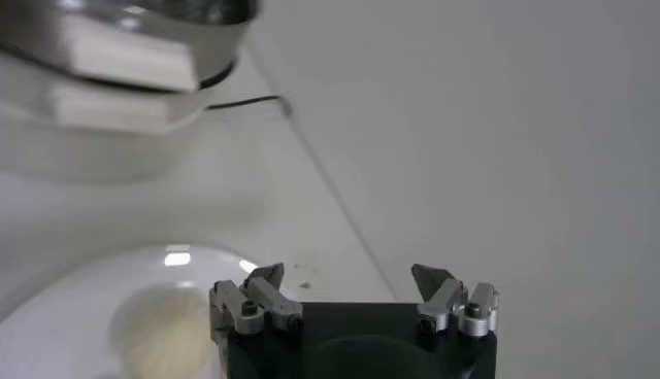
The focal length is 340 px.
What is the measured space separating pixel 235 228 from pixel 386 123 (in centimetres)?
28.9

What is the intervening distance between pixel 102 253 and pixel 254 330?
10.32 inches

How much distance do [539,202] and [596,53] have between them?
0.17 metres

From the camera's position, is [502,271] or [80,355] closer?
[80,355]

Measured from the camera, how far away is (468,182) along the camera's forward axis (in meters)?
0.46

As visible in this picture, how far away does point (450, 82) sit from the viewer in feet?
1.53

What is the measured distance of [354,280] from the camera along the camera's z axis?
0.49 meters

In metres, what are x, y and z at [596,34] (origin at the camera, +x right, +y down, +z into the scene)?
(0.270, -0.164, 0.349)

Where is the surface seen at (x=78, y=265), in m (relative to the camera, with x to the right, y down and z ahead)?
(-0.232, 0.065, 0.308)

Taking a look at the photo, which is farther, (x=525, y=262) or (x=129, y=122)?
(x=525, y=262)

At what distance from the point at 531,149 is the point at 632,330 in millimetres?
213

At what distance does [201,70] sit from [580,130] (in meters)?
0.39

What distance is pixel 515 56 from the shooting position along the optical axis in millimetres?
405

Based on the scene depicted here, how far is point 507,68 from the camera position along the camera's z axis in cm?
41.2

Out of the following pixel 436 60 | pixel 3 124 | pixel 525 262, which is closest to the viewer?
pixel 3 124

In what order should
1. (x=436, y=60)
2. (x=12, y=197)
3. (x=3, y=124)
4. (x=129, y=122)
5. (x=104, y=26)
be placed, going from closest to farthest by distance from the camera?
(x=104, y=26)
(x=129, y=122)
(x=12, y=197)
(x=3, y=124)
(x=436, y=60)

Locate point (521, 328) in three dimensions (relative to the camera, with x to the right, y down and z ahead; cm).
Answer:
(23.8, 17.1, 43.0)

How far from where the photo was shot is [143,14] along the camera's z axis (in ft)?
0.79

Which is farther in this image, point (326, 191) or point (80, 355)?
point (326, 191)

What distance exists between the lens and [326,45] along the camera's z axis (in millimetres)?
647

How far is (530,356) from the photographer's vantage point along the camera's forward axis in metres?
0.43

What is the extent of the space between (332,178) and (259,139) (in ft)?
0.46

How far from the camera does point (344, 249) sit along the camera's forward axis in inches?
20.21
